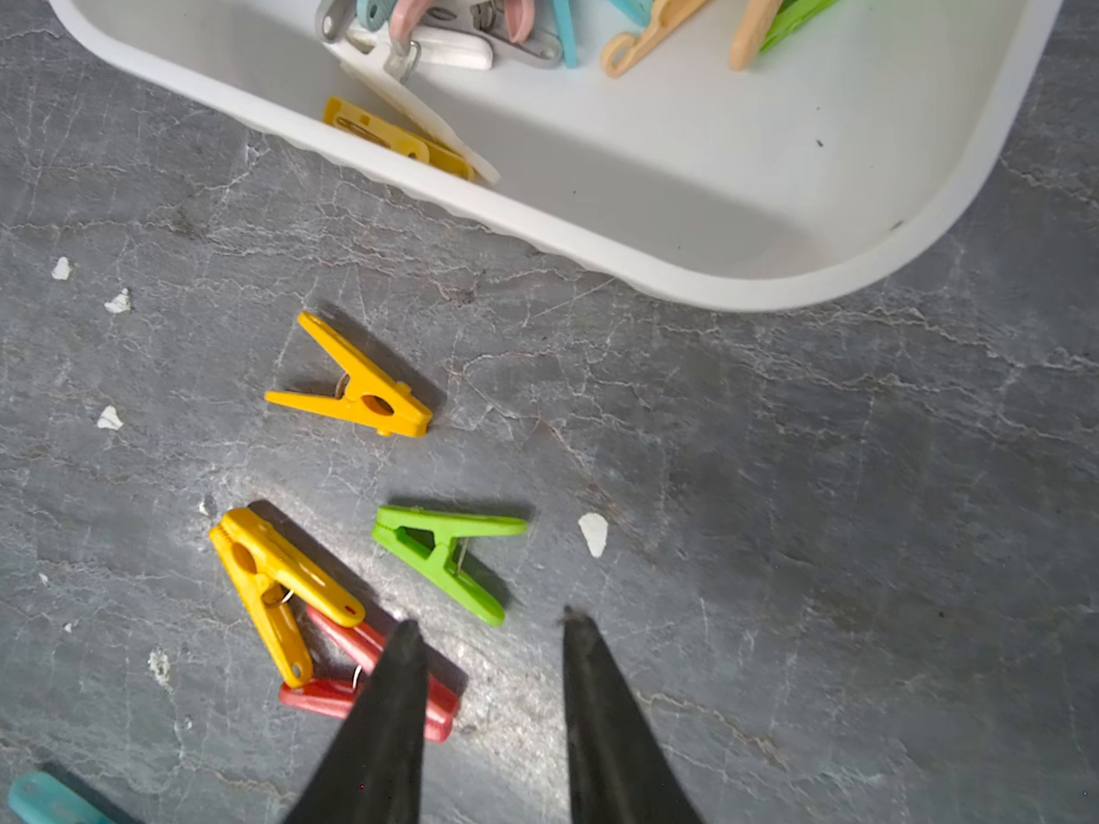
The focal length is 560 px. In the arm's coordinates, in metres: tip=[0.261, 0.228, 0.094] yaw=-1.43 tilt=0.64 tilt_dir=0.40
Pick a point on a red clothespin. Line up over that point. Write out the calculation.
Red clothespin: pixel (316, 698)
Where the gripper would land: (533, 552)
Error right in the picture: about -0.067 m
Error up in the picture: about -0.042 m
Picture right, in the arm's axes = (cos(yaw), sin(yaw)) = (cos(-1.43), sin(-1.43)) = (0.140, -0.990)
Picture up, in the arm's axes = (-sin(yaw), cos(yaw)) = (0.990, 0.140)
Move = error right * picture right + error up * picture up = -0.067 * (0.140, -0.990) + (-0.042) * (0.990, 0.140) = (-0.051, 0.060) m
Target = tip + move = (0.261, 0.228) + (-0.051, 0.060) = (0.210, 0.288) m
Length of the move = sqrt((-0.051)^2 + 0.060^2) = 0.079 m
Lined up to begin with (within 0.02 m)? 0.079 >= 0.02, so no
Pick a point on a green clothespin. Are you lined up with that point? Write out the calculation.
Green clothespin: pixel (444, 557)
Where the gripper would land: (533, 552)
Error right in the picture: about -0.026 m
Error up in the picture: about -0.001 m
Picture right, in the arm's axes = (cos(yaw), sin(yaw)) = (cos(-1.43), sin(-1.43)) = (0.140, -0.990)
Picture up, in the arm's axes = (-sin(yaw), cos(yaw)) = (0.990, 0.140)
Move = error right * picture right + error up * picture up = -0.026 * (0.140, -0.990) + (-0.001) * (0.990, 0.140) = (-0.005, 0.026) m
Target = tip + move = (0.261, 0.228) + (-0.005, 0.026) = (0.256, 0.254) m
Length of the move = sqrt((-0.005)^2 + 0.026^2) = 0.026 m
Lined up (within 0.02 m)? 0.026 >= 0.02, so no
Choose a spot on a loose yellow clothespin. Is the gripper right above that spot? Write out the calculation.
Loose yellow clothespin: pixel (271, 586)
Where the gripper would land: (533, 552)
Error right in the picture: about -0.084 m
Error up in the picture: about -0.012 m
Picture right, in the arm's axes = (cos(yaw), sin(yaw)) = (cos(-1.43), sin(-1.43)) = (0.140, -0.990)
Picture up, in the arm's axes = (-sin(yaw), cos(yaw)) = (0.990, 0.140)
Move = error right * picture right + error up * picture up = -0.084 * (0.140, -0.990) + (-0.012) * (0.990, 0.140) = (-0.024, 0.081) m
Target = tip + move = (0.261, 0.228) + (-0.024, 0.081) = (0.237, 0.309) m
Length of the move = sqrt((-0.024)^2 + 0.081^2) = 0.084 m
Lined up (within 0.02 m)? 0.084 >= 0.02, so no
